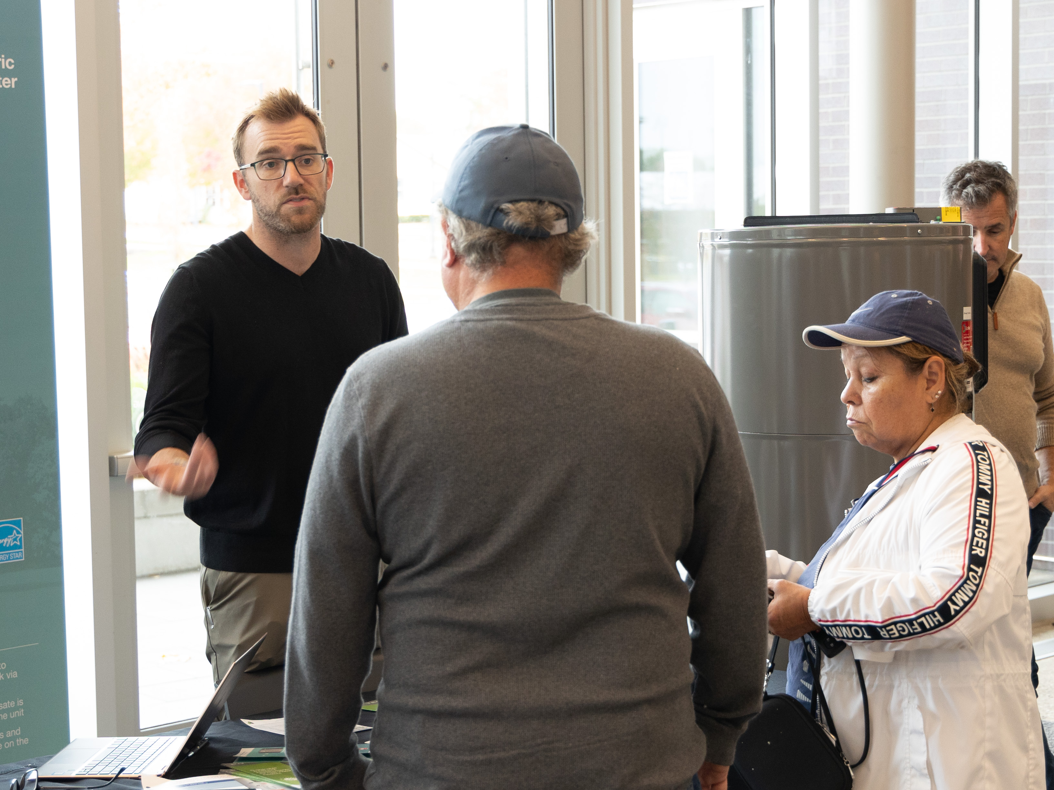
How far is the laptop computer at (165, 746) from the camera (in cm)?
213.1
